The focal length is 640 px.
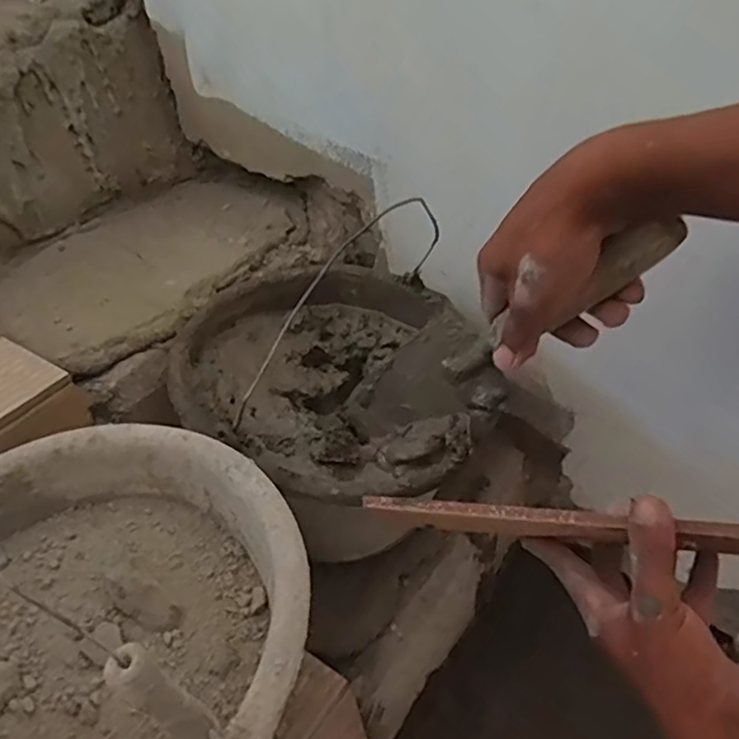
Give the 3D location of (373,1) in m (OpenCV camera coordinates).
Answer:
(0.003, -0.313, 0.544)

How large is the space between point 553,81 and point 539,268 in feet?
0.751

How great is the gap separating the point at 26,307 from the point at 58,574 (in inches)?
12.56

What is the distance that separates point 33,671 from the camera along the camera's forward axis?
366 millimetres

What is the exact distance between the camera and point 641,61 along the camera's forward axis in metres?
0.447

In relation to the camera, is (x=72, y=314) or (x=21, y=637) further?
(x=72, y=314)

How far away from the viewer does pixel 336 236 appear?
73.7 centimetres

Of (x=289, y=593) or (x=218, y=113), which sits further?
(x=218, y=113)

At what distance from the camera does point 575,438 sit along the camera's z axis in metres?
0.684

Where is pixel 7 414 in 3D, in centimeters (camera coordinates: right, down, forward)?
(-26.5, 3.3, 46.8)

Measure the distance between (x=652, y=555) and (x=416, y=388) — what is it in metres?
0.225

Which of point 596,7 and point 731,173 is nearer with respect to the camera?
point 731,173

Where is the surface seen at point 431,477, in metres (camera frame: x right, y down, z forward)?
(0.047, 0.081, 0.479)

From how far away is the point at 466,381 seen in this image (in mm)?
510

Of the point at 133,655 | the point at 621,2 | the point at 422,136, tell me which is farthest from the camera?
the point at 422,136

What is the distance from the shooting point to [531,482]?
796mm

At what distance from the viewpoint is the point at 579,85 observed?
49.1 centimetres

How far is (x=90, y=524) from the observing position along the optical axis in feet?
1.491

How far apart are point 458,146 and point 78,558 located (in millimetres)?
460

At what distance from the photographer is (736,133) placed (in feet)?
0.939

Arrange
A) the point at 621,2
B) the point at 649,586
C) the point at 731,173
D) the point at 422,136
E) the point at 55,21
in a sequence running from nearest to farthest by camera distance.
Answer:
the point at 731,173 → the point at 649,586 → the point at 621,2 → the point at 422,136 → the point at 55,21

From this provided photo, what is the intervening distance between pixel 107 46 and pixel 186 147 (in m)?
0.143

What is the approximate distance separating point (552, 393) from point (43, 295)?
1.726 feet
